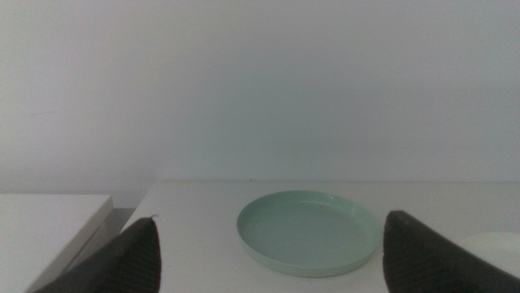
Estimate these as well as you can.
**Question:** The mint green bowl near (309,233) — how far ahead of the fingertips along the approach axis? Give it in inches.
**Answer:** 13 in

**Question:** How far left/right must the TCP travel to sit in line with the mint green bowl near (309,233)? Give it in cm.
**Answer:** 6 cm right

